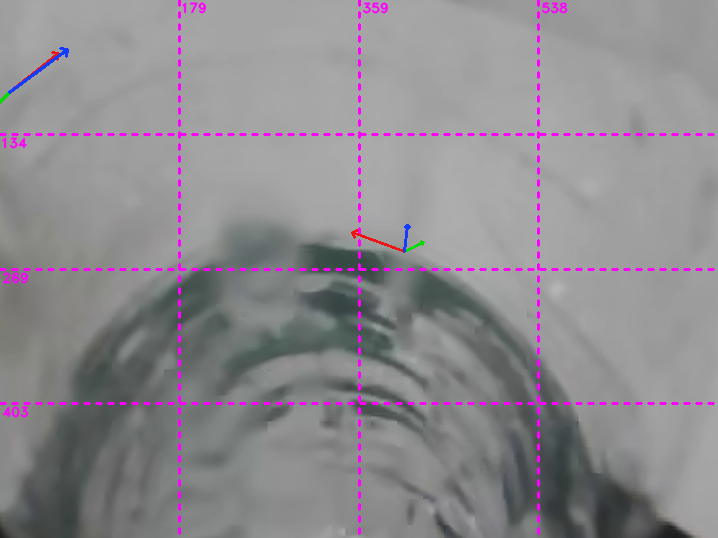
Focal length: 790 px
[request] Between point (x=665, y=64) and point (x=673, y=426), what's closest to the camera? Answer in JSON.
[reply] {"estimate": "point (x=673, y=426)"}
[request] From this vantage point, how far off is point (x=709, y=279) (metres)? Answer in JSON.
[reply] {"estimate_m": 0.347}
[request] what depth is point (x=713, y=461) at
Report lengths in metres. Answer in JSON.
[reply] {"estimate_m": 0.278}
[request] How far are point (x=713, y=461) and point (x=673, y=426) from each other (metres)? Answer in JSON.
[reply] {"estimate_m": 0.018}
